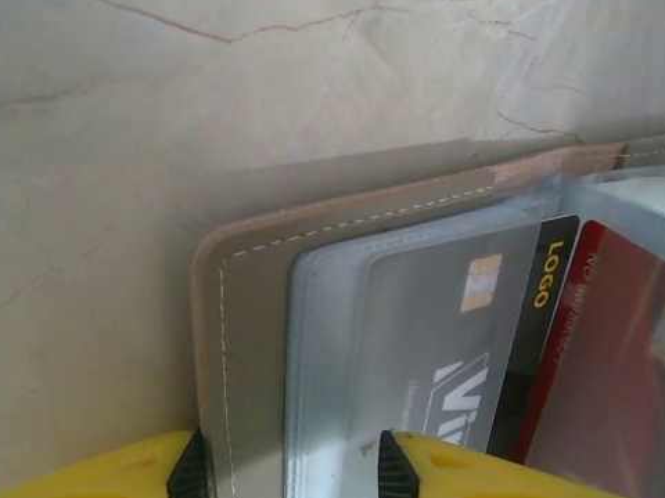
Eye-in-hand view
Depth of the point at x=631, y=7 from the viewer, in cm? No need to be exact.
About 12 cm.
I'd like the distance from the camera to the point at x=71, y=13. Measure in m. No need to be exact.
Its depth is about 0.06 m.
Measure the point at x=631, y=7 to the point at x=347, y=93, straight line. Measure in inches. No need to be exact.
About 3 in, straight-line.
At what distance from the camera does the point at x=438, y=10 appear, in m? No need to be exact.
Roughly 0.09 m from the viewpoint.
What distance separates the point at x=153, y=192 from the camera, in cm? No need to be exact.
Somewhere near 7 cm.
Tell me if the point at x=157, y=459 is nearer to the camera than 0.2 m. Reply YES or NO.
YES
